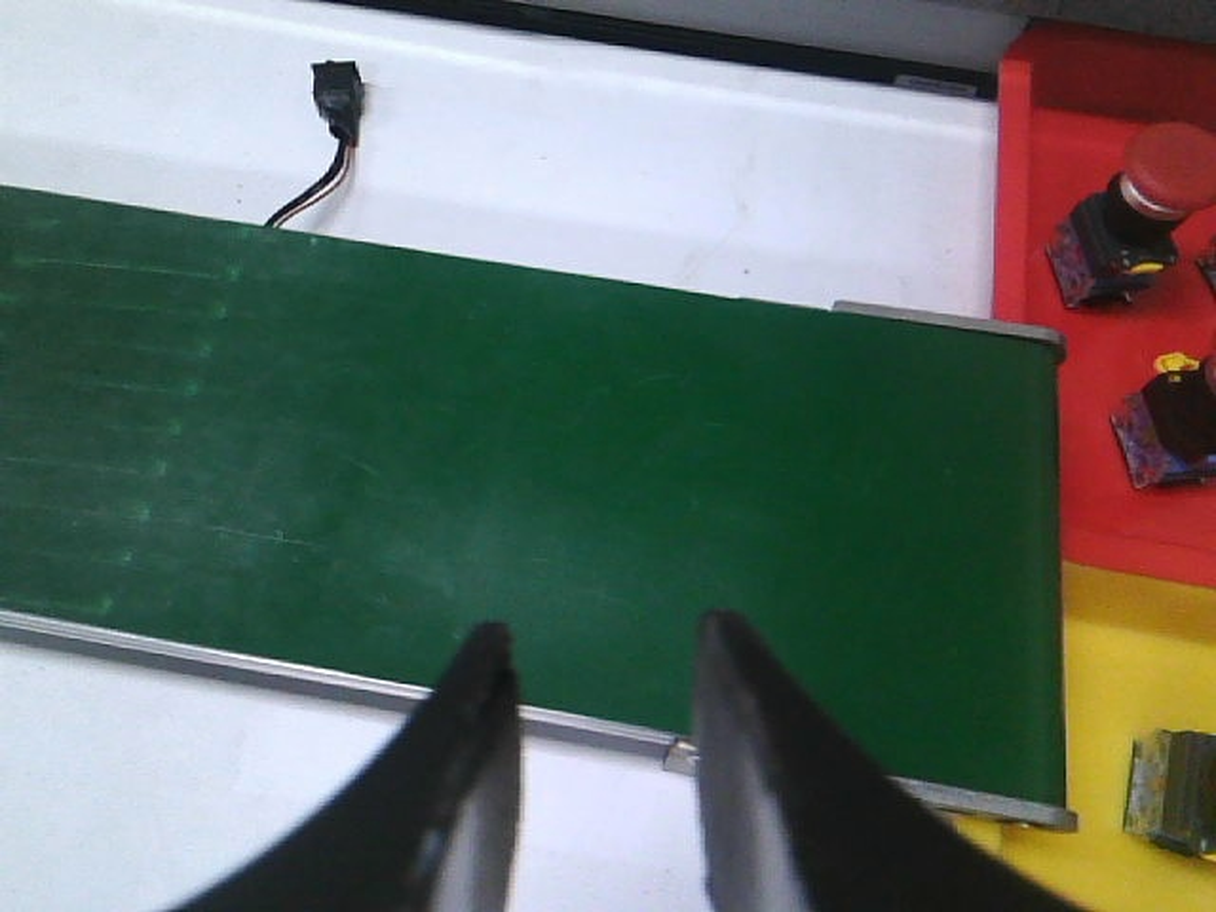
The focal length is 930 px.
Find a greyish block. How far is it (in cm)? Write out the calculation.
Pixel: (1177, 795)
Edge pixels: (1169, 730), (1169, 850)
Span in pixels = 850 - 730 = 120 px
Actual span: about 3.6 cm
Depth = focal length * actual span / span in pixels = 930 * 3.6 / 120 = 27.9 cm
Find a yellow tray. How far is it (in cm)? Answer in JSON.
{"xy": [1121, 705], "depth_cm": 33.3}
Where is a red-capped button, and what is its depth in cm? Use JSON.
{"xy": [1139, 200], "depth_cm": 34.1}
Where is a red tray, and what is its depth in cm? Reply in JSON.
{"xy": [1036, 306], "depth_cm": 39.7}
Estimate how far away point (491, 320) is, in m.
0.318
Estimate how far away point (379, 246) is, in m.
0.329
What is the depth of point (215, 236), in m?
0.330
